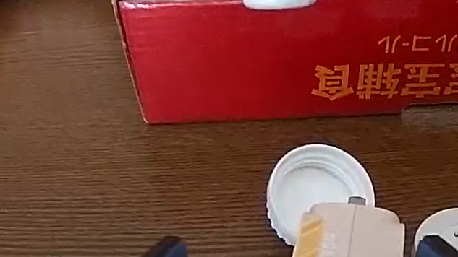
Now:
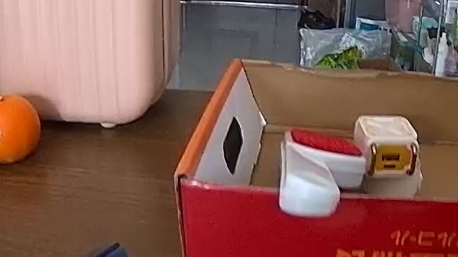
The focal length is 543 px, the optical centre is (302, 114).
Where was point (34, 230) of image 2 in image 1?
out of view
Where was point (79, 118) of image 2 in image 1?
out of view
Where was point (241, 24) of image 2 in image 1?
out of view
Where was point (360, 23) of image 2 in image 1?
out of view
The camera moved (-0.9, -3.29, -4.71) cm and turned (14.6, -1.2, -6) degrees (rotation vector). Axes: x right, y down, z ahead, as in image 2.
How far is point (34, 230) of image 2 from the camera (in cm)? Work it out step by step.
In image 1: out of view, so can't triangulate
Depth ≈ 33.7 cm
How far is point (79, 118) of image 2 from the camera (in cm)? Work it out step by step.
In image 1: out of view, so can't triangulate
Depth ≈ 47.7 cm
